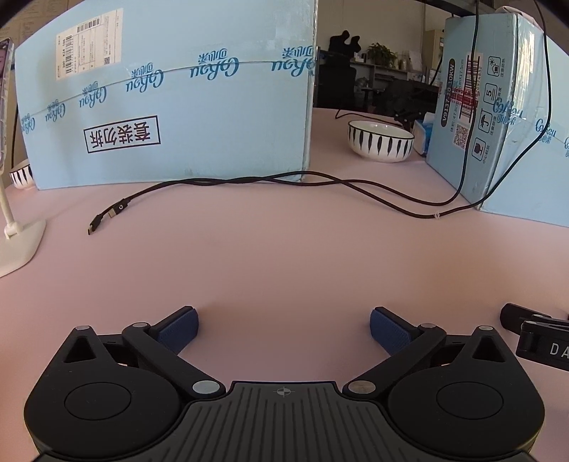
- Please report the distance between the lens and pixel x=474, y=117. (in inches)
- around 9.9 inches
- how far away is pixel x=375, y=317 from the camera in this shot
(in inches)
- around 5.3 inches
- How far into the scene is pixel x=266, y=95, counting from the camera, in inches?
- around 9.2 inches
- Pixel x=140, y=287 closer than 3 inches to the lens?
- no
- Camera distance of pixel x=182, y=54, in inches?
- around 8.1 inches
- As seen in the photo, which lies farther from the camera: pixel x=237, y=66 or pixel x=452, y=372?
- pixel x=237, y=66
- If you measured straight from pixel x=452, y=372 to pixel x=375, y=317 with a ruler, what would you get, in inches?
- around 3.0 inches
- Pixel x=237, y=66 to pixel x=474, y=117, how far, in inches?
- around 11.7 inches
